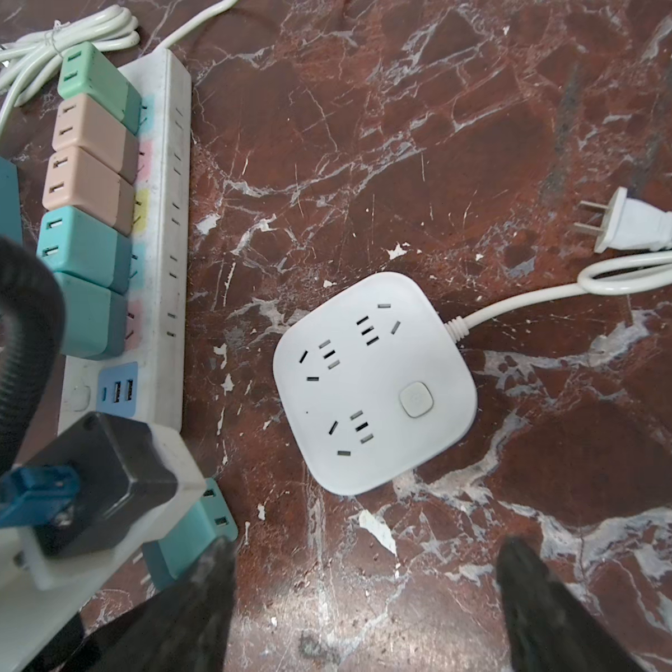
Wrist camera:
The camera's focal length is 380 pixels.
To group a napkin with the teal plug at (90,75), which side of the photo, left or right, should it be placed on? Left
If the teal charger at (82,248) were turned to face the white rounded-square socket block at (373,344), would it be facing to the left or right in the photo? Right
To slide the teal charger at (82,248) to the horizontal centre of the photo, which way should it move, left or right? Right
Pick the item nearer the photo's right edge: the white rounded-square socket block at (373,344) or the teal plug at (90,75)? The white rounded-square socket block
